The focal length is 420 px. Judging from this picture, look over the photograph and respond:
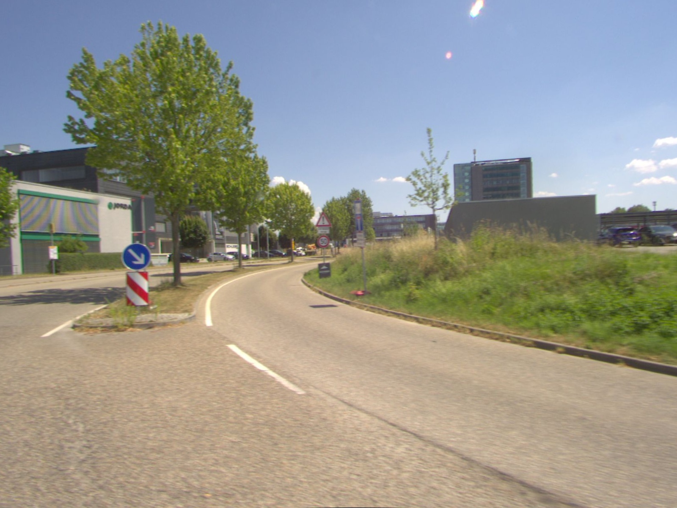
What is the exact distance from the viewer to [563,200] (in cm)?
1624

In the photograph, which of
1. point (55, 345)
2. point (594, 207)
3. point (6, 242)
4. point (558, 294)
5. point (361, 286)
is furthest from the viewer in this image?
point (6, 242)

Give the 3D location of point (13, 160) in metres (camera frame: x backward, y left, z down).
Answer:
(-67.23, 50.89, -14.07)

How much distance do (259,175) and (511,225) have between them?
1964cm

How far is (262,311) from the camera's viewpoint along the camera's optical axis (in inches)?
447

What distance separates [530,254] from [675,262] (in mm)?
3871

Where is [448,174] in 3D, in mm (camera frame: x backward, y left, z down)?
(-13494, -3610, -2487)

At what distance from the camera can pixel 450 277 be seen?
11752mm

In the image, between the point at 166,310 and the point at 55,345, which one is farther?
the point at 166,310

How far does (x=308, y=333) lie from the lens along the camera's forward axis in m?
8.11

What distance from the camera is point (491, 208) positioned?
667 inches

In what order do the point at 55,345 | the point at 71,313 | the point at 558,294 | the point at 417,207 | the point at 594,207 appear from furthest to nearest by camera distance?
1. the point at 594,207
2. the point at 417,207
3. the point at 71,313
4. the point at 558,294
5. the point at 55,345

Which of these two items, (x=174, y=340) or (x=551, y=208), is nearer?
(x=174, y=340)

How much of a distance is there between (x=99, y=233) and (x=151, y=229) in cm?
3299

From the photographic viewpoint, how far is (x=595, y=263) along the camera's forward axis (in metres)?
8.24

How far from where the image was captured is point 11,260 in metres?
32.4

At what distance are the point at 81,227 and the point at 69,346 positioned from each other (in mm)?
35942

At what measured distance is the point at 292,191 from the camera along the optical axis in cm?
4298

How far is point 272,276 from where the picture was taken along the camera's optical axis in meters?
27.2

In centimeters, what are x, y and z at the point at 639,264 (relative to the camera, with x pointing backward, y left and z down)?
(-864, -643, 21)

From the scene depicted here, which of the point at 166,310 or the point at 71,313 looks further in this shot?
the point at 71,313

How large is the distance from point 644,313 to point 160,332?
8744 millimetres

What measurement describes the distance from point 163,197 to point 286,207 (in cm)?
2689
